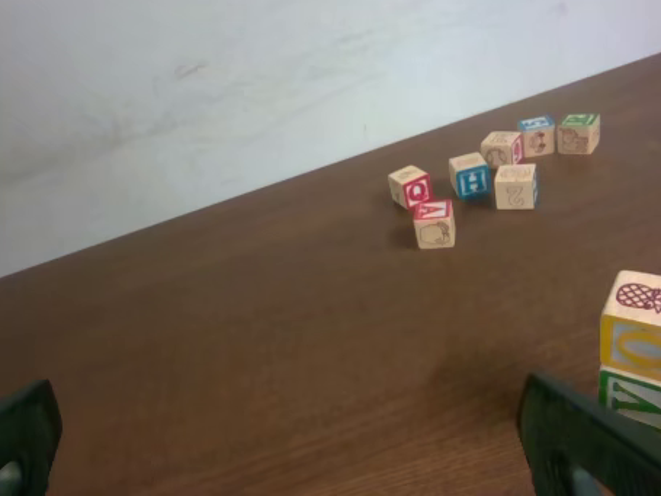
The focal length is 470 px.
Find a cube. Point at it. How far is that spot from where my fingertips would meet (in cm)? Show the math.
Where the fingertips would meet: pixel (286, 402), depth ≈ 9.5 cm
Cube: pixel (657, 304), depth ≈ 18.5 cm
Ahead = object depth - fingertip depth = 18.5 - 9.5 = 9.0 cm
Right of the fingertips ≈ 14.6 cm
Down from the fingertips ≈ -0.6 cm
Total distance = sqrt(ahead^2 + right^2 + down^2) = sqrt(9.0^2 + 14.6^2 + (-0.6)^2) = 17.2 cm
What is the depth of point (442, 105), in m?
0.611
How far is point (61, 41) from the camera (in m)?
0.522
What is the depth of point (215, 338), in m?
0.397
